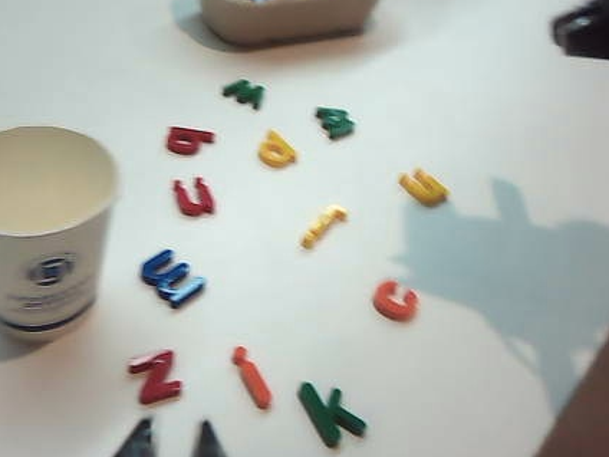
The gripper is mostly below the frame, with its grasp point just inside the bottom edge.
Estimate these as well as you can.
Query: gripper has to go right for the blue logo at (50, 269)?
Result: No.
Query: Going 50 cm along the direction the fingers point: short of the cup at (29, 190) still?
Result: No.
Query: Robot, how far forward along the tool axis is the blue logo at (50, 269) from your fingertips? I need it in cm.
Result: 15.8 cm.
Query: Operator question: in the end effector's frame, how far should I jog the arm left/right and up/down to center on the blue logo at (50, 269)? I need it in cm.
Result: Left by 7.1 cm; down by 8.5 cm.
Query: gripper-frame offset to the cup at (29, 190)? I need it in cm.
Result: Left by 9.5 cm; down by 7.8 cm; forward by 21.4 cm.
